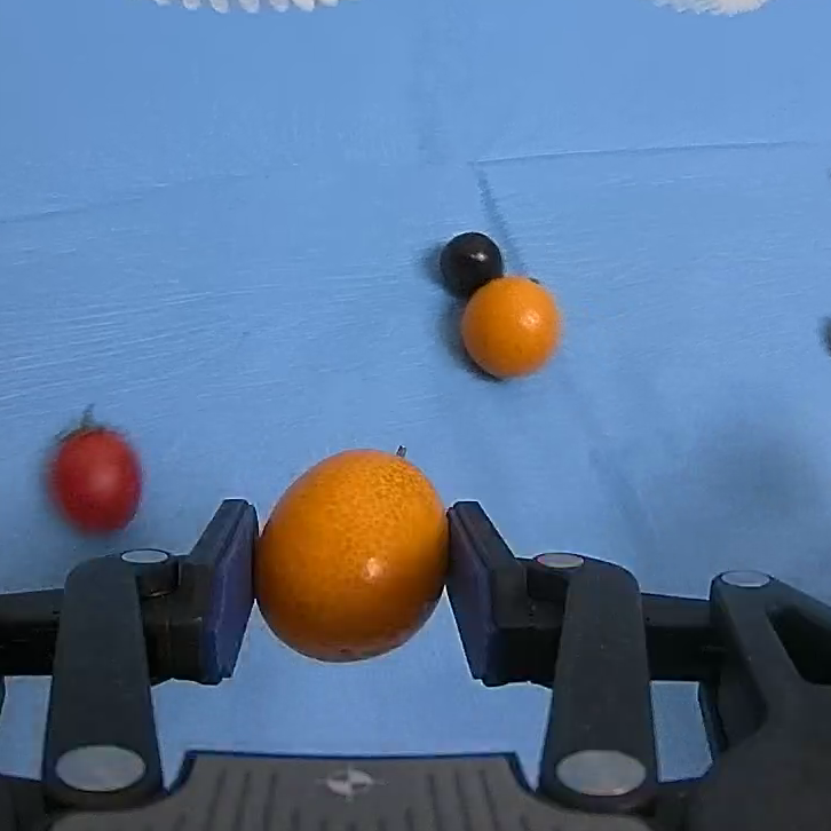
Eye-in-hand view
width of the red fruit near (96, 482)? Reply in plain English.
Around 0.033 m, I'd say.

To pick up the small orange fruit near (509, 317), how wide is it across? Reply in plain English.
That'd be about 0.039 m.

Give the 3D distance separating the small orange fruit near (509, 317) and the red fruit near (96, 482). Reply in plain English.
Around 0.159 m.

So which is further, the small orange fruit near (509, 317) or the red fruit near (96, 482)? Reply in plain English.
The small orange fruit is further.

